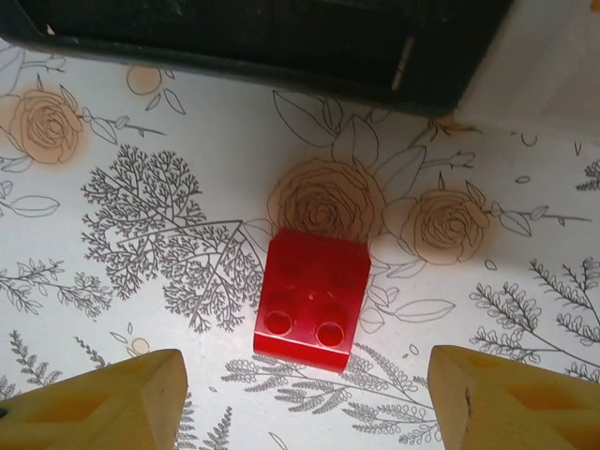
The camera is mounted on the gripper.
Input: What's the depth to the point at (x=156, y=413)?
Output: ~8 centimetres
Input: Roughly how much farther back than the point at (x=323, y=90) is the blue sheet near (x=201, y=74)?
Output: No blue sheet in this image
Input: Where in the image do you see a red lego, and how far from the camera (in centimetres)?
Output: (x=312, y=299), 11 centimetres
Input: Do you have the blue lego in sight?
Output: No
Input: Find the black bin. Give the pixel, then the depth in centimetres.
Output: (x=234, y=37), 8 centimetres
